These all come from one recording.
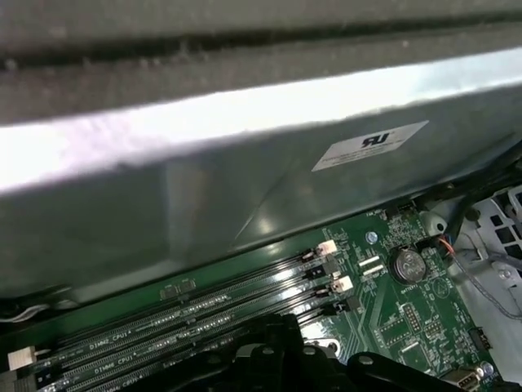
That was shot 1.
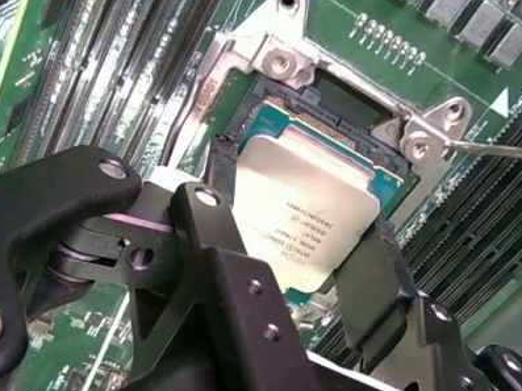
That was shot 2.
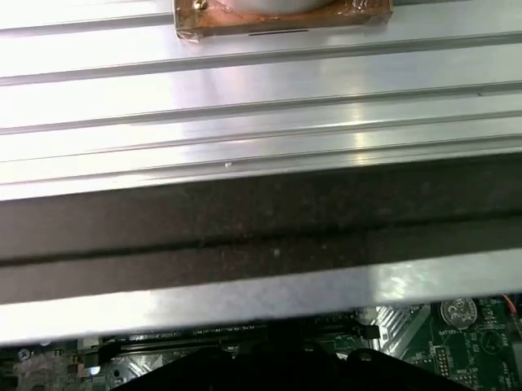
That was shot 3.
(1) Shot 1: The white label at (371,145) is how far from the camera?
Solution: Roughly 9.1 cm.
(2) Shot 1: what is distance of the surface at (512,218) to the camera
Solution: It's about 22.3 cm away.
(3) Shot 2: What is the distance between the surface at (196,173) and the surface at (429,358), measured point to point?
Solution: 8.7 cm or so.
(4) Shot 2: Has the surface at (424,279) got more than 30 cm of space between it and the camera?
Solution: Nope
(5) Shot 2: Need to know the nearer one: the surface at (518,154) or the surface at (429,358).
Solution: The surface at (429,358) is closer to the camera.
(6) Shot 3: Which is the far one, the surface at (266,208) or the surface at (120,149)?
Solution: The surface at (120,149) lies farther out.
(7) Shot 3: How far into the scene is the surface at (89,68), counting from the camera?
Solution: Looks like 23.5 cm.
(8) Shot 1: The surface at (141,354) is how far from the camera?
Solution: Roughly 14.7 cm from the viewpoint.
